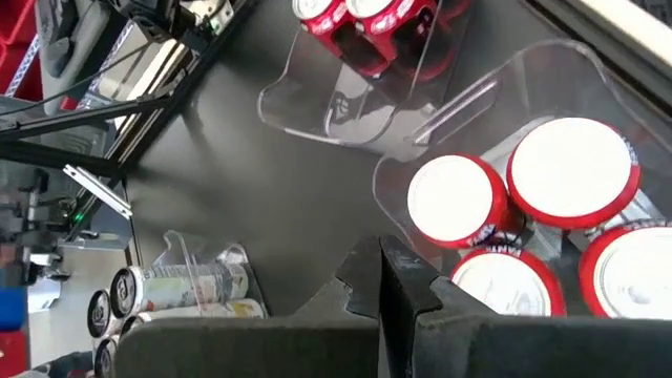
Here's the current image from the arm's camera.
Behind the point at (300,208), at a greater camera distance, sits the point at (70,252), by 256.4 centimeters.
Of the point at (632,230) and the point at (386,266), nearest the camera position is the point at (386,266).
The point at (187,32) is more remote from the camera than the point at (322,309) by 51.9 centimeters.
